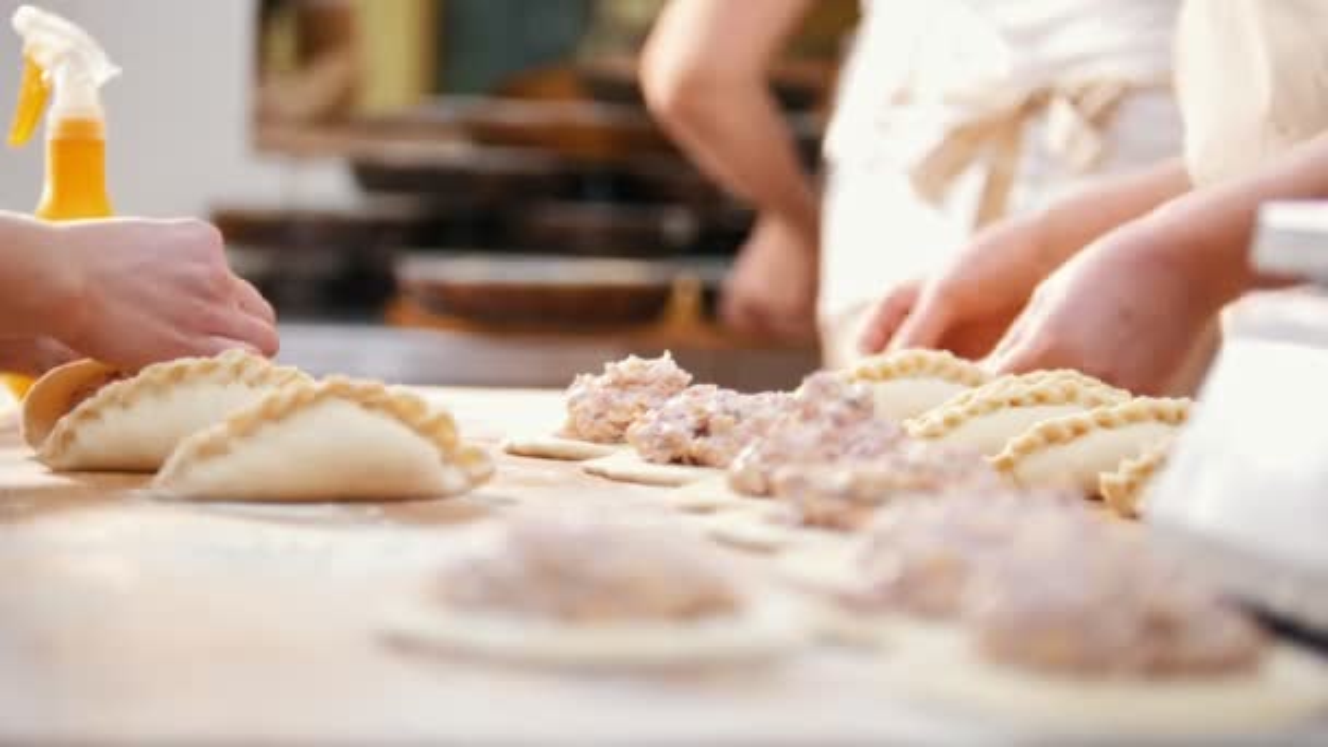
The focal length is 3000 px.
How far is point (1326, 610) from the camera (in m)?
0.89
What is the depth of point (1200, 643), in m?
0.85
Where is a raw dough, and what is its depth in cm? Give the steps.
Position in the image: (610, 641)
Edges: (392, 623), (802, 641)
Span in pixels = sqrt((802 - 392)^2 + (641 - 623)^2) = 410 px
Physical span ≈ 12.0 cm
Distance = focal length * physical span / span in pixels = 3000 * 12.0 / 410 = 87.8 cm
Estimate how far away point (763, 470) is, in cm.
113.4
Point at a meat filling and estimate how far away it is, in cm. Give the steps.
Position in the image: (595, 575)
Edges: (446, 575), (728, 577)
Span in pixels = sqrt((728 - 446)^2 + (577 - 575)^2) = 282 px
Physical span ≈ 8.4 cm
Distance = focal length * physical span / span in pixels = 3000 * 8.4 / 282 = 89.4 cm
